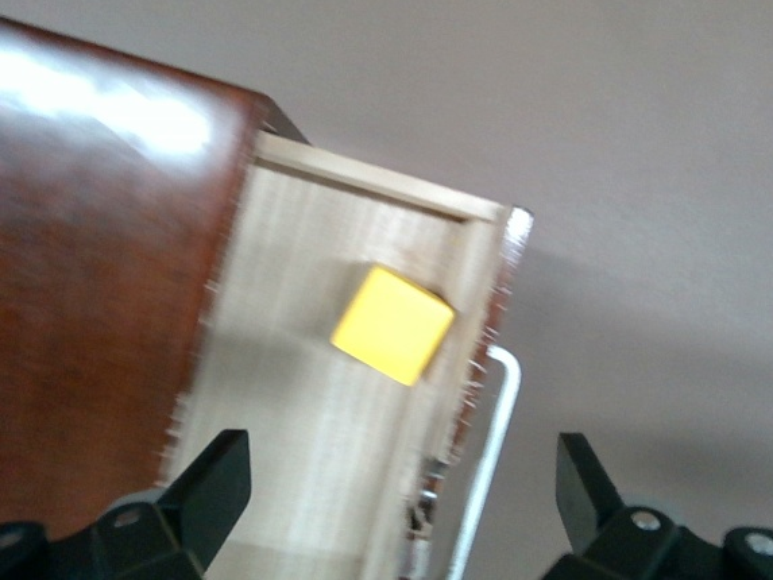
Gripper-to-glossy reddish-brown wooden box at 96,283 alignment offset, please.
Answer:
13.8 cm to the left and 4.7 cm up
how far forward must the claw go to be level with the glossy reddish-brown wooden box at 96,283
Answer:
6.6 cm
